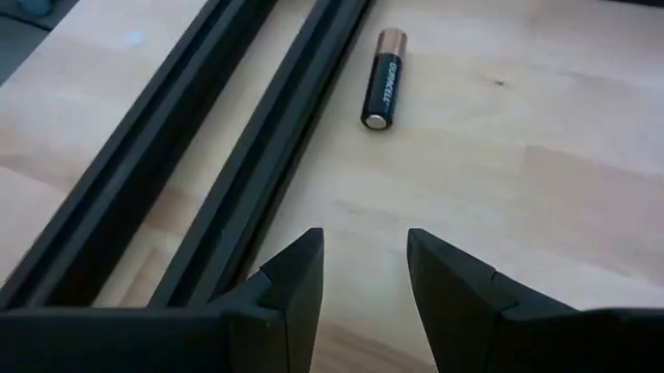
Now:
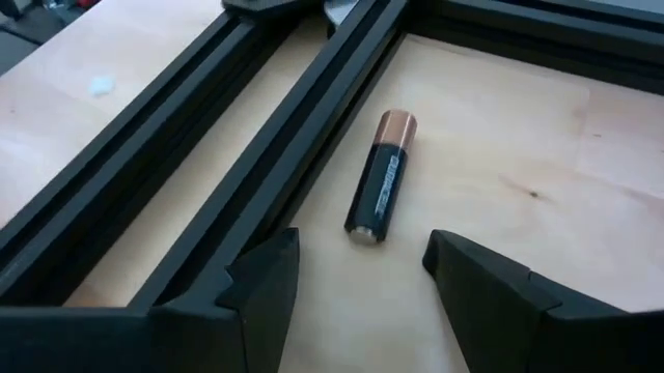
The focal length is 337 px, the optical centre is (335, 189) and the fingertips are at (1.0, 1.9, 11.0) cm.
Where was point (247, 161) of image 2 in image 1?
[275, 87]
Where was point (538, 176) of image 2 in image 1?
[501, 71]
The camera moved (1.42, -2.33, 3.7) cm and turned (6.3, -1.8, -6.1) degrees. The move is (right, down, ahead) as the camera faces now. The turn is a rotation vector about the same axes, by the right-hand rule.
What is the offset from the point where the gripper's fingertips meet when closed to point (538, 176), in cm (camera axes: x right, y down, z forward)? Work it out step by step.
In image 1: (501, 71)
Lens distortion: small
With the camera's turn undone = (501, 71) rotated by (-6.3, 1.8, 6.1) degrees = (519, 128)
Shift in y = 128 − 176 = -48 px
Pixels from centre = 128 − 189 = -61 px
Depth = (focal length × move down − pixels from centre × move ahead) ÷ shift = (337 × (-2.33) − (-61) × 3.7) ÷ (-48) = (-785.21 − (-225.7)) ÷ (-48) = -559.51 ÷ (-48) = 11.7 cm
Right of the camera = (x − centre x) × depth ÷ focal length = (538 − 335) × 11.7 ÷ 337 = 7.0 cm
Down from the camera = (y − centre y) × depth ÷ focal length = (176 − 189) × 11.7 ÷ 337 = -0.5 cm
Offset = (right, down, depth) − fingertips = (7.0, -0.5, 11.7) − (1.0, 1.9, 11.0) = (6.0, -2.4, 0.7) cm
Would closing now pinch that exact spot? no
